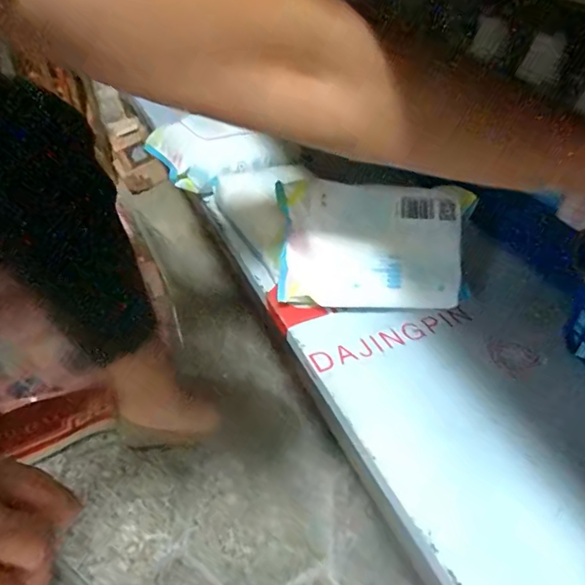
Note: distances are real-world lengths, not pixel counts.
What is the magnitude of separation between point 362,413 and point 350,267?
0.400ft

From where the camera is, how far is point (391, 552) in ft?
1.837

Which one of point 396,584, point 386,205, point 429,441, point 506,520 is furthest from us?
point 396,584

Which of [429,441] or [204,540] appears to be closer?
[429,441]

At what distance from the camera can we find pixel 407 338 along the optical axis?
0.415 m

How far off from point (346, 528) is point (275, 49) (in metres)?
0.546

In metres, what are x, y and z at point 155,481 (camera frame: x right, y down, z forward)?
(-0.176, 0.244, 0.610)

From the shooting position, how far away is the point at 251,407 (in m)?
0.688

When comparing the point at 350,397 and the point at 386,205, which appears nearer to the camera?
the point at 350,397

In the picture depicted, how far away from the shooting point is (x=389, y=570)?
548 millimetres

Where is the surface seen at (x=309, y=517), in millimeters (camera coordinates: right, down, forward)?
(21, 279, 587)

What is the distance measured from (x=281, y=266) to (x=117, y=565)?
0.394 m

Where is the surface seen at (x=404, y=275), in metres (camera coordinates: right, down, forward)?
(0.097, -0.014, 0.411)

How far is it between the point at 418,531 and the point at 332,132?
24.0 centimetres

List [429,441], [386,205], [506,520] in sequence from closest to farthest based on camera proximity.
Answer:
[506,520]
[429,441]
[386,205]

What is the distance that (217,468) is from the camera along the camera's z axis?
631 millimetres

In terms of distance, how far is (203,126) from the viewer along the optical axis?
544 mm

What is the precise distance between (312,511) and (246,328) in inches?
12.32

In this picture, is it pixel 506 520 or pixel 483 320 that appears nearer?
pixel 506 520

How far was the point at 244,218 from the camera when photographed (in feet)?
1.600

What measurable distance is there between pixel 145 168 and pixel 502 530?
0.879m

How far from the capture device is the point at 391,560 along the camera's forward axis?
55.5 cm

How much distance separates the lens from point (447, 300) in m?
0.420
